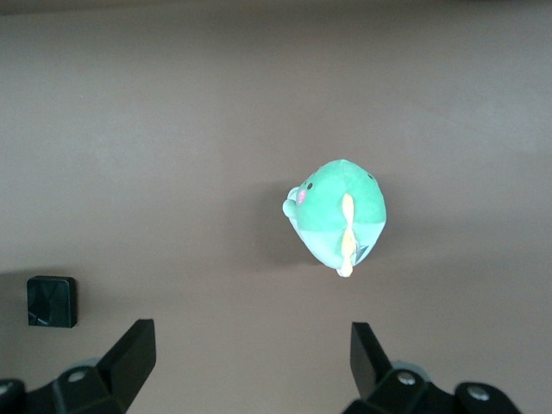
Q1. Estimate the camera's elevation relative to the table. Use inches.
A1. The camera is at 21.1 inches.

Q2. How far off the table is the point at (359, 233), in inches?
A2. It's 7.1 inches up.

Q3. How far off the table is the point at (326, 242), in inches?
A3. Its height is 6.7 inches.

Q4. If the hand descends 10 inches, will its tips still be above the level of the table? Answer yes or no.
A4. Yes

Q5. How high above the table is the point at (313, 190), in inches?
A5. It's 6.2 inches up.

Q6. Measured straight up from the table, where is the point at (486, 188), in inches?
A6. Its height is 0.0 inches.

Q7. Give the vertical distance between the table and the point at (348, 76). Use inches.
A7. It's 0.0 inches up.

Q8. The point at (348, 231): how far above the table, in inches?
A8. Its height is 7.2 inches.

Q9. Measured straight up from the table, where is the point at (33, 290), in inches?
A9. It's 0.7 inches up.

